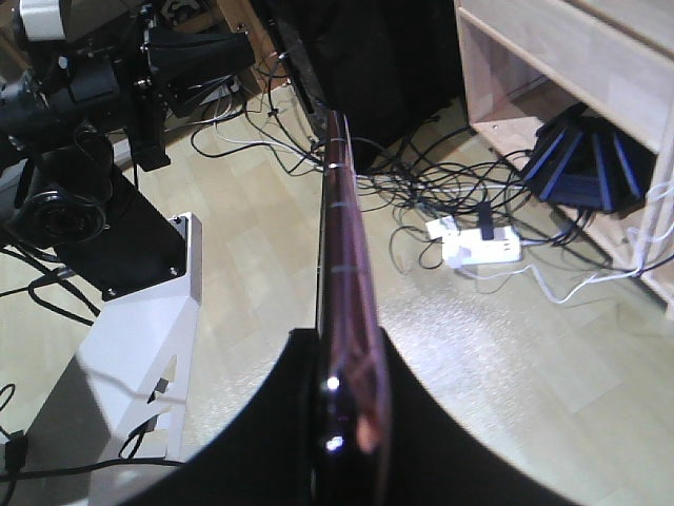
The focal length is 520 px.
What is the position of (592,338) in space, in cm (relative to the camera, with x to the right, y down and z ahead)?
(53.5, 21.5, 112.8)

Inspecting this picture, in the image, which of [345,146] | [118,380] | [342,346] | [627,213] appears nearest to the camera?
[342,346]

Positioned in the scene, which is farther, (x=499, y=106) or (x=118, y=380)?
(x=499, y=106)

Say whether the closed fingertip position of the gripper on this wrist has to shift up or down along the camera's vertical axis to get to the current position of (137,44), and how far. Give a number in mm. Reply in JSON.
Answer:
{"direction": "up", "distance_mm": 168}

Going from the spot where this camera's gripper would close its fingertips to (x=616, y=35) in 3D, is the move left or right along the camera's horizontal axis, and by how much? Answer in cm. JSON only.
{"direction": "right", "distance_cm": 40.5}

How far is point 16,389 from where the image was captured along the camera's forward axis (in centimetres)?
148.6

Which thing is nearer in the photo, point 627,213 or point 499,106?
point 627,213

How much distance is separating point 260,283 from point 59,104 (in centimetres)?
110.4

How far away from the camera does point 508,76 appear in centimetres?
136.0

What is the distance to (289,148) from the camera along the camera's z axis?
1.75 metres

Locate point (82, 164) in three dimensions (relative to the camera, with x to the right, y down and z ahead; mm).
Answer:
(-191, -54, 385)

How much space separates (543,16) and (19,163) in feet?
2.79

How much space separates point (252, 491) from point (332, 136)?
0.428 ft

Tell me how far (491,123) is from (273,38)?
0.63 m

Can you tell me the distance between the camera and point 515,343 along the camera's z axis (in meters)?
1.16

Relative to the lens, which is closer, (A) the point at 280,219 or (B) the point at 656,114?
(B) the point at 656,114

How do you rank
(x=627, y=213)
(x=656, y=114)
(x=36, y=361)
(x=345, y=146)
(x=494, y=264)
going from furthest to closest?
(x=36, y=361) → (x=494, y=264) → (x=627, y=213) → (x=656, y=114) → (x=345, y=146)

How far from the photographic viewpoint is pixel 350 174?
0.513 ft

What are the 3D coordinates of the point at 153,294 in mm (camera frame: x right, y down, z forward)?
(-175, 52, 485)

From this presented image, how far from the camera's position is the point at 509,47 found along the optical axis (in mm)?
1055

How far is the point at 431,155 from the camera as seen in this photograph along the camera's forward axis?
155.2 centimetres

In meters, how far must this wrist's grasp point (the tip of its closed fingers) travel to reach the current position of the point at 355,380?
0.03

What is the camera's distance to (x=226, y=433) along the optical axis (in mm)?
79

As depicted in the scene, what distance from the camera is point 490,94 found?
1.39m

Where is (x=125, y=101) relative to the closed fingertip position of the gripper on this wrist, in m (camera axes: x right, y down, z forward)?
(-0.151, -0.126, 0.246)

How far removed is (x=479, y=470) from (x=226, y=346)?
1.35 metres

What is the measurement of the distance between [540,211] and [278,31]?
81.8 centimetres
